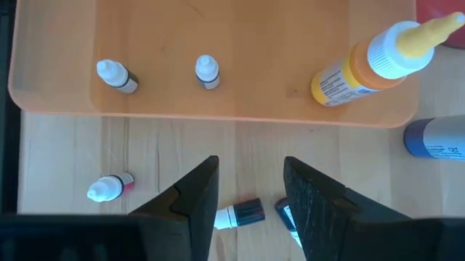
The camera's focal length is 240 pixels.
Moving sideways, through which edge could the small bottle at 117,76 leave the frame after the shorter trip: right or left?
left
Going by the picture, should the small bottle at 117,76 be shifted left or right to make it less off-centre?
right
